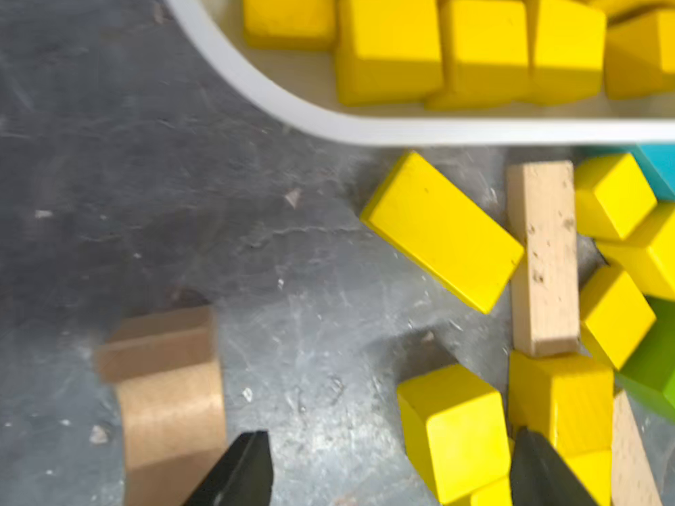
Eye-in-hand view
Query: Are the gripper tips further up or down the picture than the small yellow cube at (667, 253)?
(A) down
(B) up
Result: A
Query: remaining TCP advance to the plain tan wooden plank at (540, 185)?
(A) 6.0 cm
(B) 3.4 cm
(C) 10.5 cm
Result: C
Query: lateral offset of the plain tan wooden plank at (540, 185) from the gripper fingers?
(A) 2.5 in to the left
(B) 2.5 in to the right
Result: B
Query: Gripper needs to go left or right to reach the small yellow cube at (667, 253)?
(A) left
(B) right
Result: B
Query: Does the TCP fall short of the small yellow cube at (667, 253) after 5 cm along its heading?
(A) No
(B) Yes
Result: B
